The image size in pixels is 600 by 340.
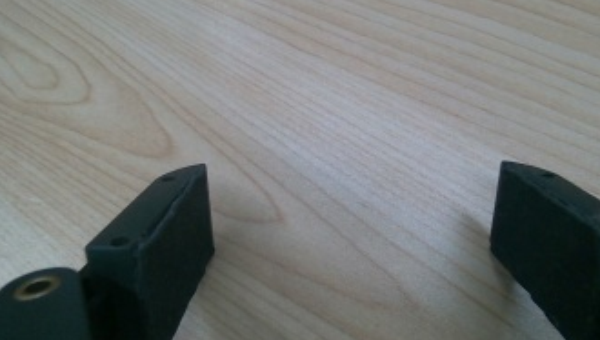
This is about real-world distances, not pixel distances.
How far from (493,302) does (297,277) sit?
49 mm

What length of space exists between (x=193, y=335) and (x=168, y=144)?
0.182ft

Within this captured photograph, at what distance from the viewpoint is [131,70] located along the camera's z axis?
0.136 meters

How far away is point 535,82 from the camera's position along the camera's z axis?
0.127 meters

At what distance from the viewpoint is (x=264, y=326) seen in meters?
0.096

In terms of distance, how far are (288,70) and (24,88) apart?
0.288ft

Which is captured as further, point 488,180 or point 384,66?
point 384,66

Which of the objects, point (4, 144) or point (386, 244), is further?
point (4, 144)

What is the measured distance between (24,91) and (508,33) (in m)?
0.168

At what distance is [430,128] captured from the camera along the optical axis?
120 millimetres

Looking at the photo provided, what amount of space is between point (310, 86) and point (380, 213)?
0.161ft

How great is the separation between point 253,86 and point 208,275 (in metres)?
0.062

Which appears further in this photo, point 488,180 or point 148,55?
point 148,55

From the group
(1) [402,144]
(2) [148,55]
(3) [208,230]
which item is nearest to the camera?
(3) [208,230]

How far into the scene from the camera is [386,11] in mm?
145

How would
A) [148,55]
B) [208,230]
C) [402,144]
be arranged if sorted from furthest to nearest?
[148,55]
[402,144]
[208,230]

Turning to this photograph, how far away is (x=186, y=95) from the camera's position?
5.13 inches

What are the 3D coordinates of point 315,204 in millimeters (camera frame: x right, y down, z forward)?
(4, 10, 110)

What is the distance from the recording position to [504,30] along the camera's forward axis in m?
0.139

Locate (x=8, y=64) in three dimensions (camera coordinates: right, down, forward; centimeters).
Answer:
(-10.1, -3.7, 14.0)

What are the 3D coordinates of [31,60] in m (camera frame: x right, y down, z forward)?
(-0.093, -0.038, 0.140)

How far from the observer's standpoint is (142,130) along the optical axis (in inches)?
4.91

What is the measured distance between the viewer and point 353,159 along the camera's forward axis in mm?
117
